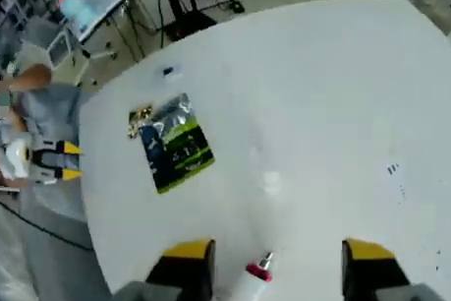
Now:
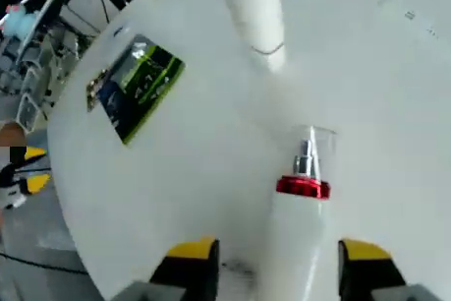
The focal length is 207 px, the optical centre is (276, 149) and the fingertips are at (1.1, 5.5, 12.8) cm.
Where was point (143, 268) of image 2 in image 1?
[141, 269]
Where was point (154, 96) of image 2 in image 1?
[187, 169]
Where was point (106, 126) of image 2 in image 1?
[144, 166]
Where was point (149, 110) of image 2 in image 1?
[181, 178]
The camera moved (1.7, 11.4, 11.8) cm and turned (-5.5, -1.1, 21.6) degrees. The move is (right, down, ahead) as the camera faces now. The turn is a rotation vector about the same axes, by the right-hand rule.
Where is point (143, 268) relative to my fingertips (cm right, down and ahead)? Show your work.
In image 1: (141, 269)
Lens distortion: too large to triangulate
Depth ≈ 16.3 cm
Right of the camera ≈ -14.5 cm
Down from the camera ≈ 13.0 cm
Offset = (right, down, depth) - fingertips = (-14.5, 13.0, 16.3) - (1.1, 5.5, 12.8) = (-15.6, 7.5, 3.5) cm
Would closing now pinch that exact spot? no
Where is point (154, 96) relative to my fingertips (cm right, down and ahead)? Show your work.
In image 1: (187, 169)
Lens distortion: too large to triangulate
Depth ≈ 19.8 cm
Right of the camera ≈ -13.7 cm
Down from the camera ≈ -6.0 cm
Offset = (right, down, depth) - fingertips = (-13.7, -6.0, 19.8) - (1.1, 5.5, 12.8) = (-14.8, -11.5, 7.0) cm
Would closing now pinch that exact spot? no
